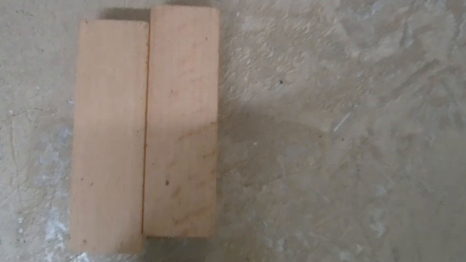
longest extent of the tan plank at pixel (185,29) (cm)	7.4
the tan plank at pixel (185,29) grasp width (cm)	2.4
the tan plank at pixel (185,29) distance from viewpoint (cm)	10.7
